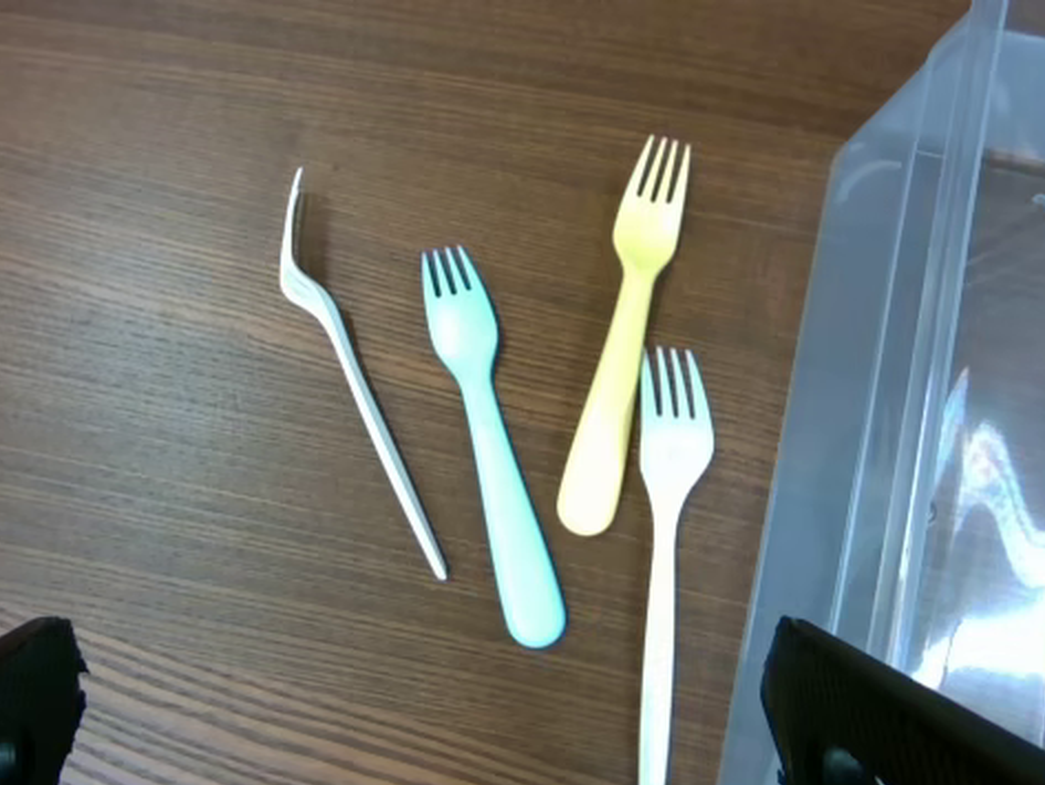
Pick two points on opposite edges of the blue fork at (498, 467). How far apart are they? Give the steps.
Real span ≈ 15.7 cm
Edges: (444, 250), (543, 647)
Apparent span = sqrt((543 - 444)^2 + (647 - 250)^2) = 409 px
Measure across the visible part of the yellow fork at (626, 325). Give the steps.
Real span ≈ 16.5 cm
Edges: (584, 534), (665, 140)
Apparent span = sqrt((665 - 584)^2 + (534 - 140)^2) = 402 px
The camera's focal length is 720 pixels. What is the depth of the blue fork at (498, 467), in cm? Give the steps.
Distance = focal length * real span / apparent span = 720 * 15.7 / 409 = 27.6 cm
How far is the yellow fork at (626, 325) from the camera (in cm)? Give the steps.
Distance = focal length * real span / apparent span = 720 * 16.5 / 402 = 29.6 cm
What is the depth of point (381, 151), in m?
0.299
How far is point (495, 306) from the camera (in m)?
0.287
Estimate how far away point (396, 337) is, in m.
0.285
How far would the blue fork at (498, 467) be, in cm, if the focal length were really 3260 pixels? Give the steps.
Distance = focal length * real span / apparent span = 3260 * 15.7 / 409 = 125.1 cm
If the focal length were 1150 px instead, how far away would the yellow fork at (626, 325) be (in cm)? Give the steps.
Distance = focal length * real span / apparent span = 1150 * 16.5 / 402 = 47.2 cm
